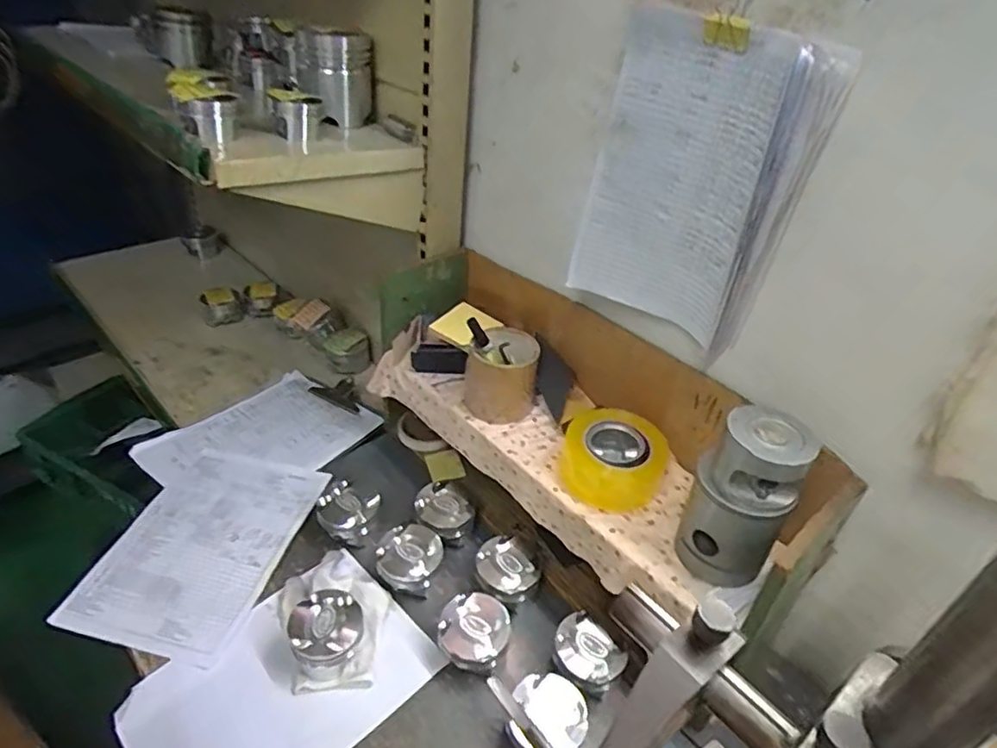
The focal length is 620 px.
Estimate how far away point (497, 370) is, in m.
0.75
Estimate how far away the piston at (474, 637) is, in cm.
69.7
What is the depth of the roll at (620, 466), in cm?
71.5
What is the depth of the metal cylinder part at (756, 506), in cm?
60.0
